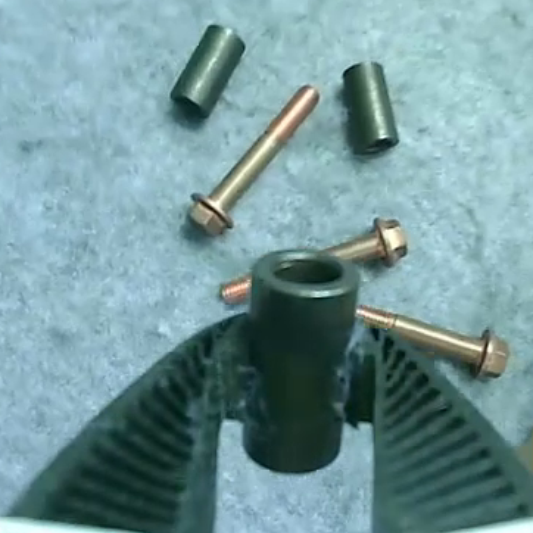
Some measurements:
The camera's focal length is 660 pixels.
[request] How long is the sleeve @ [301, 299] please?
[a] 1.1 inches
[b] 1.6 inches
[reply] [b]
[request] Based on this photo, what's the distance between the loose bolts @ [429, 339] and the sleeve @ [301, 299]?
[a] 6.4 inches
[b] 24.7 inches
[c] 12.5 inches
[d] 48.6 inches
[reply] [a]
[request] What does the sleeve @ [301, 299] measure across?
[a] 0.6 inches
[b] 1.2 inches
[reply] [a]
